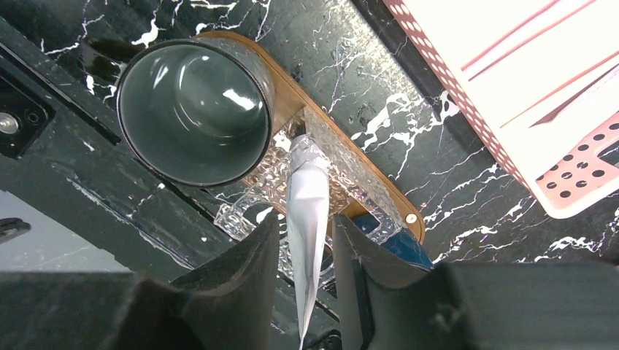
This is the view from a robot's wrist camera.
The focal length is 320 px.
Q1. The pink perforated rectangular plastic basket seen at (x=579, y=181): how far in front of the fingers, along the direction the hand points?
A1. 8.7 centimeters

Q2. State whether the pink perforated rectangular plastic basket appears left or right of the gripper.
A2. Right

